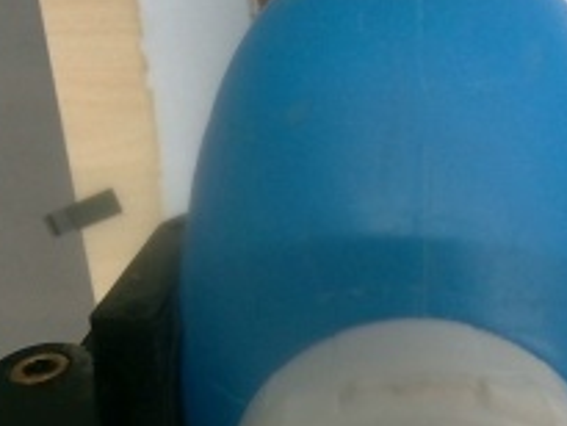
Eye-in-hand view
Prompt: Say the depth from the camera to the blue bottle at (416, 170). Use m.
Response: Estimated at 0.068 m.

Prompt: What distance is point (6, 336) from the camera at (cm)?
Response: 137.2 cm from the camera.

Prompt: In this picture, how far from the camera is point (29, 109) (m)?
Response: Its depth is about 1.213 m.

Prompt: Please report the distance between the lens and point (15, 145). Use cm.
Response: It's roughly 123.9 cm from the lens.

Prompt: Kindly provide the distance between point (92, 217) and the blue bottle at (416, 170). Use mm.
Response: About 463 mm.

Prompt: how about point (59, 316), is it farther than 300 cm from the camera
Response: nope

